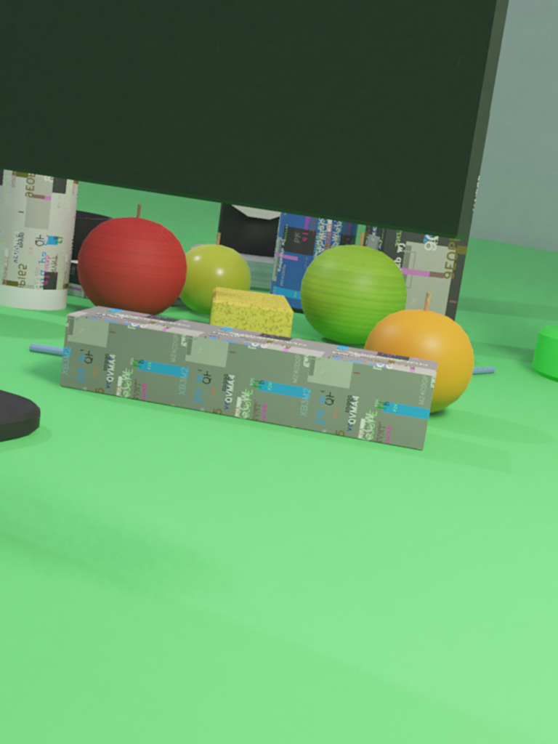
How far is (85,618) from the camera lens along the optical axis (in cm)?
25.2

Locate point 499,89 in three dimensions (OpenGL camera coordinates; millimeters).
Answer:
(1053, 1351, -4826)

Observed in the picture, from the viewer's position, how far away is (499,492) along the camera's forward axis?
42.1 cm

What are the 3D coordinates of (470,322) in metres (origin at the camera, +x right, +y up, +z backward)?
(0.201, 0.051, -1.061)

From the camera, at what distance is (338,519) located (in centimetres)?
35.7

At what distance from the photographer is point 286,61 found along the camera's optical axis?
0.26m

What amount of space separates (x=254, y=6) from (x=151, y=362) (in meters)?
0.26

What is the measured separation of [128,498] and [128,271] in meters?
0.39

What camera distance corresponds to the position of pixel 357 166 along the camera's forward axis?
24.9 centimetres

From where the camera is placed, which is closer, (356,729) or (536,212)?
(356,729)

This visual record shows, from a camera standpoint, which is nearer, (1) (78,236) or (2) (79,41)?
(2) (79,41)

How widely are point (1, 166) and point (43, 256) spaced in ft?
1.42

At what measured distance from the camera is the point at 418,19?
23.8cm

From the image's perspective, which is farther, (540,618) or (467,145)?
(540,618)

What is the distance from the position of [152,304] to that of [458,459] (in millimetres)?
332

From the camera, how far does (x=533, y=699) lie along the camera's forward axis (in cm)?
24.3

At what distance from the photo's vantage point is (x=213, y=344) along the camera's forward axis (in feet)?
1.59

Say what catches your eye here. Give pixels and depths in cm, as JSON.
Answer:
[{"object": "sponge", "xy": [251, 312], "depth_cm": 69.5}]
